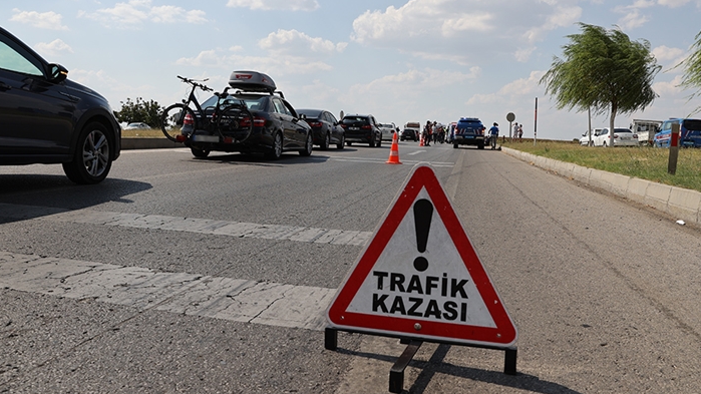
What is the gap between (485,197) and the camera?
9.81 meters

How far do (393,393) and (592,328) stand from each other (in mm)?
1450

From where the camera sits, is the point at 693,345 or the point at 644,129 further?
the point at 644,129

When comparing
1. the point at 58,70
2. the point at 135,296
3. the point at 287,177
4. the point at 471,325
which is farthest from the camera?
the point at 287,177

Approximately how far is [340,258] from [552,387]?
2575 mm

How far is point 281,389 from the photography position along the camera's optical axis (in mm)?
2626

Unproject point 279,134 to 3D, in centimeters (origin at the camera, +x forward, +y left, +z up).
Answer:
(1628, 184, 161)

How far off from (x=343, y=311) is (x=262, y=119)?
12.6 metres

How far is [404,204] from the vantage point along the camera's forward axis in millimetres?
2975

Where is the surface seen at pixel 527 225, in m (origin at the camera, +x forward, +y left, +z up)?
(7.02, -1.99, -0.32)

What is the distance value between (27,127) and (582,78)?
128ft

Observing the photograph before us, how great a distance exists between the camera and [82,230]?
19.0 ft

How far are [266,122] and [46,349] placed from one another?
12597 mm

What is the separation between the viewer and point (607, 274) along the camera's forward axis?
4.76 m

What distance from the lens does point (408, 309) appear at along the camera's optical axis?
2.96m

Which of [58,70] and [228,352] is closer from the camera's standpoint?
[228,352]

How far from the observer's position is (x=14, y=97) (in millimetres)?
7123

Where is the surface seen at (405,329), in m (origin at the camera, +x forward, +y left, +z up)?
(2.95, -0.26, -0.62)

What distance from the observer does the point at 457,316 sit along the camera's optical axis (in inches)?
114

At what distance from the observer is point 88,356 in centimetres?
294

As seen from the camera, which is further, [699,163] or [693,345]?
[699,163]

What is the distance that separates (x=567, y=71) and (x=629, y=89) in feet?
13.8

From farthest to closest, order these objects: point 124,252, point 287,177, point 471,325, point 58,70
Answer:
point 287,177, point 58,70, point 124,252, point 471,325
